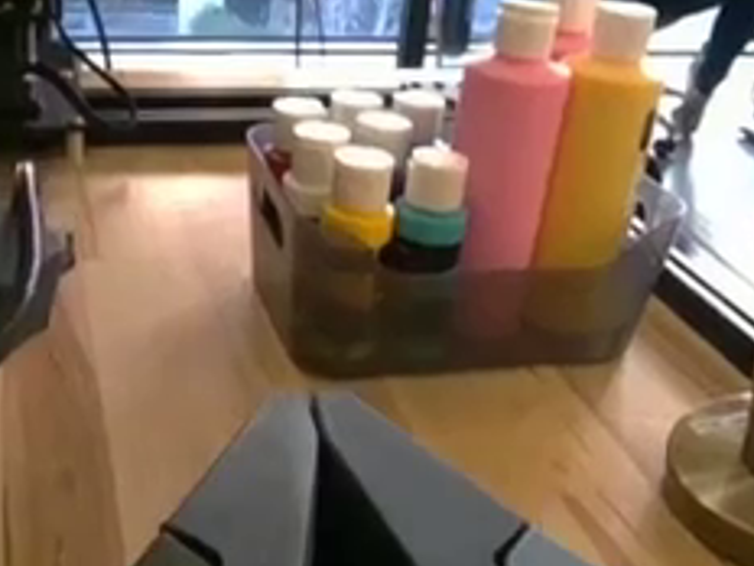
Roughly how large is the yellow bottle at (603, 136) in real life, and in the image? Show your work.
Actual span ≈ 12.8 cm
Edges: (575, 269), (632, 5)
Apparent span = √((632 − 575)² + (269 − 5)²) = 270 px
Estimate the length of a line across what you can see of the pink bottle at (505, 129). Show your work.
Actual span ≈ 12.8 cm
Edges: (474, 272), (534, 2)
Apparent span = √((534 − 474)² + (272 − 2)²) = 277 px
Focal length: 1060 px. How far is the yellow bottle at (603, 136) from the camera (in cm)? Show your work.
Depth = focal length × actual span / apparent span = 1060 × 12.8 / 270 = 50.3 cm
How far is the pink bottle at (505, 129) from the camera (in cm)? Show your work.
Depth = focal length × actual span / apparent span = 1060 × 12.8 / 277 = 49.0 cm
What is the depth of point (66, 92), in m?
0.756
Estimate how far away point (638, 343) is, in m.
0.544
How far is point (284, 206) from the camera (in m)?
0.503
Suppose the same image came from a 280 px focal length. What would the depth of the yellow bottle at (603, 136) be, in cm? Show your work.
Depth = focal length × actual span / apparent span = 280 × 12.8 / 270 = 13.3 cm
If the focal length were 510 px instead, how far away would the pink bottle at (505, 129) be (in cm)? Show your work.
Depth = focal length × actual span / apparent span = 510 × 12.8 / 277 = 23.6 cm
